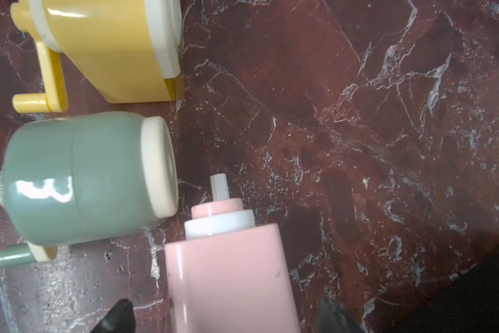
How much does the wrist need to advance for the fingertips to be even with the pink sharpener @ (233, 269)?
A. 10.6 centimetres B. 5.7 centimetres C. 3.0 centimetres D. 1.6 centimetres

D

